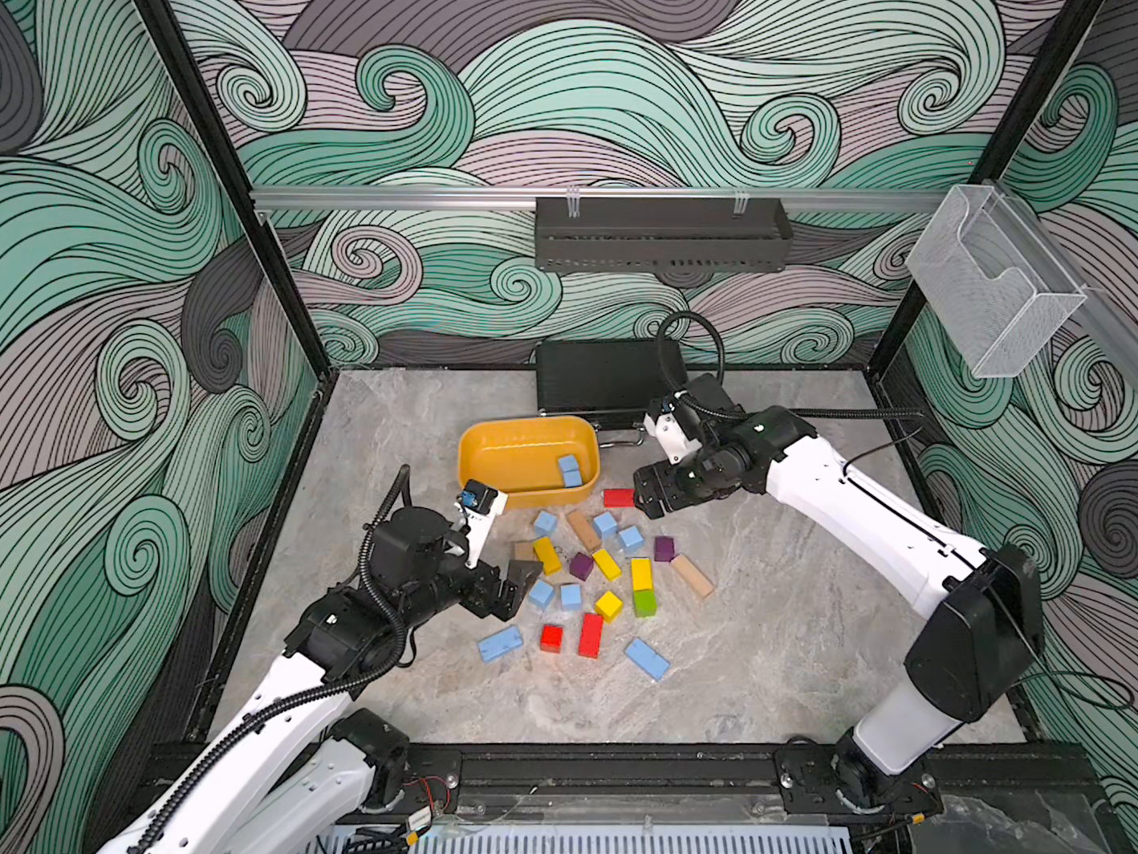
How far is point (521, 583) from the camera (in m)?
0.658
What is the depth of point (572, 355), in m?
1.202
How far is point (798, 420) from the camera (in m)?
0.589
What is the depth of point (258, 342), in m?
1.037
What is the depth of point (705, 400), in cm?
64.6
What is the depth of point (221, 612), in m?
0.927
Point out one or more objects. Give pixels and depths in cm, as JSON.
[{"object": "red long block", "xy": [591, 635], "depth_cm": 87.4}, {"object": "yellow cube", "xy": [609, 606], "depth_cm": 88.3}, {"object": "yellow block", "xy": [611, 570], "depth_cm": 93.8}, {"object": "black ribbed case", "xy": [603, 354], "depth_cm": 120.9}, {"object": "red cube", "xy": [550, 637], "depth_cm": 85.9}, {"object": "purple cube", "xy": [580, 564], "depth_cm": 93.0}]
